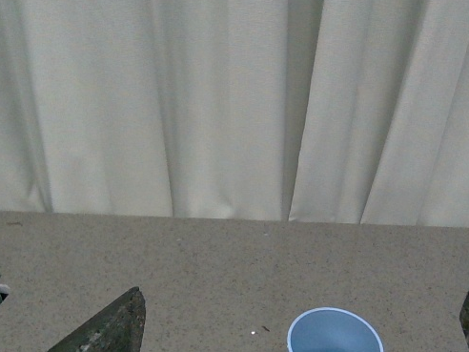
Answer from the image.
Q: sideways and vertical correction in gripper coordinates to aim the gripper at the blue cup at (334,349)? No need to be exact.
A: right: 0.06 m, down: 0.21 m
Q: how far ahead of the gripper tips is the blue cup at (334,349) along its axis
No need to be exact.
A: approx. 0.18 m
